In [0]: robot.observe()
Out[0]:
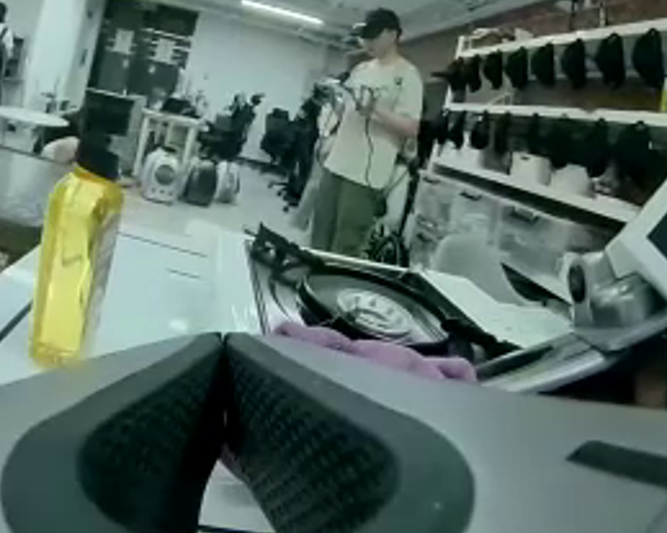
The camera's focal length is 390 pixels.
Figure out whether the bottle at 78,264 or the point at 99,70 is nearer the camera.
The bottle at 78,264.
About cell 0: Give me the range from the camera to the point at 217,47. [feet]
Roughly 14 feet.
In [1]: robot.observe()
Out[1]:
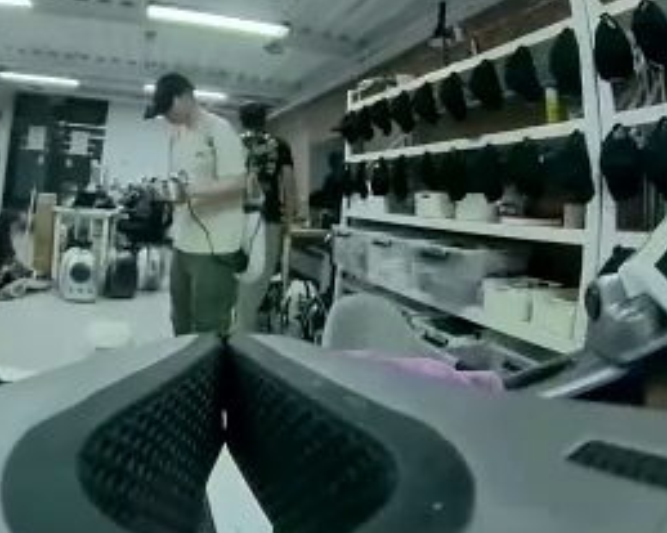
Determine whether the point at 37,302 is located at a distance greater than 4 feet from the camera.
Yes.
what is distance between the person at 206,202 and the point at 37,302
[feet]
Roughly 7 feet.
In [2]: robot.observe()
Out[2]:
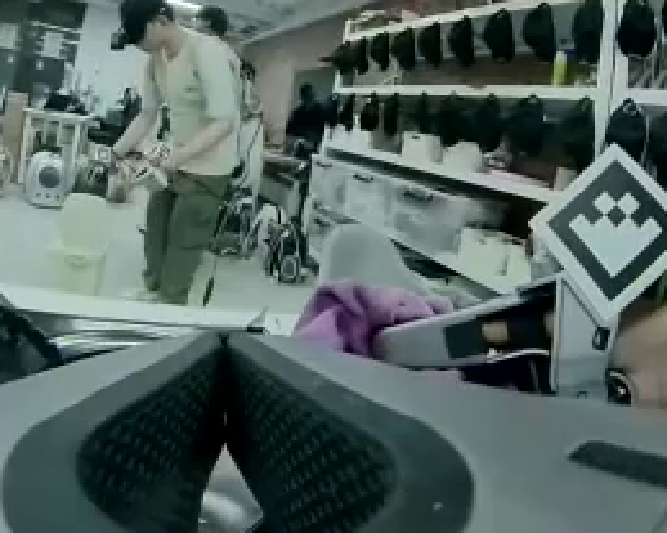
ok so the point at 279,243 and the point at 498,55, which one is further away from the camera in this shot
The point at 279,243.
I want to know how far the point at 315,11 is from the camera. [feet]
Roughly 13 feet.
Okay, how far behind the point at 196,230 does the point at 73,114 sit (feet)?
Roughly 4 feet.
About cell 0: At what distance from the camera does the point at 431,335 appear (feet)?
Roughly 1 foot.
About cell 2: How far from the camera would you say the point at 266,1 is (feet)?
Roughly 14 feet.
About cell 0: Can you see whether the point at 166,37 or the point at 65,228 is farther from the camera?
The point at 166,37.
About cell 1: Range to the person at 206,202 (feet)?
Roughly 6 feet.
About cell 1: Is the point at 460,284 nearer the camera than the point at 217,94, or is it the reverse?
The point at 460,284.
